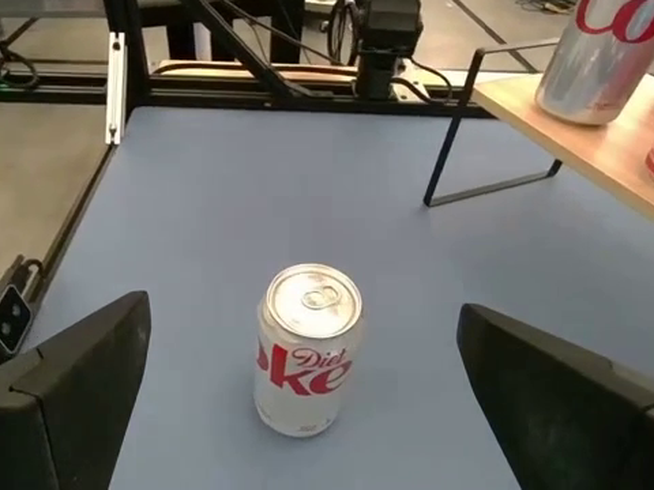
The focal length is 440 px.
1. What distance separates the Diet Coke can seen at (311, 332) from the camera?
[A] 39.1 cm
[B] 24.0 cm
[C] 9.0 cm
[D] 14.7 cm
[B]
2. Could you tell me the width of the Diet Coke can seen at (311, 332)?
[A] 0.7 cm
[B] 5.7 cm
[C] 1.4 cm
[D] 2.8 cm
[B]
